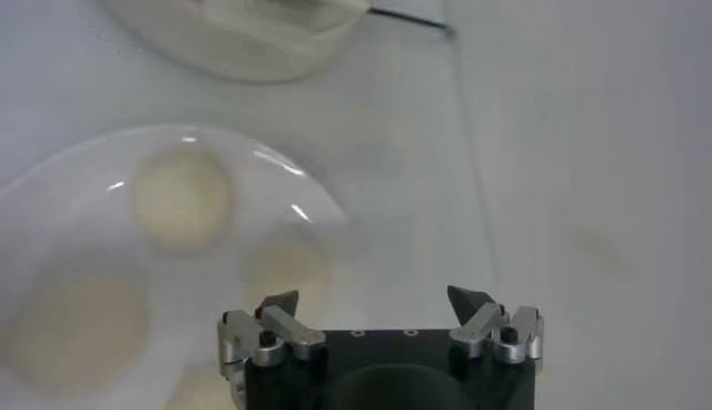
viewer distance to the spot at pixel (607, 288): 0.410 m.
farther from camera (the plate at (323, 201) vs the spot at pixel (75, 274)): The plate at (323, 201).
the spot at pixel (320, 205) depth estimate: 0.376 m.
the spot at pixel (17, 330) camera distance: 0.247 m.
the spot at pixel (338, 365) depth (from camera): 0.142 m.
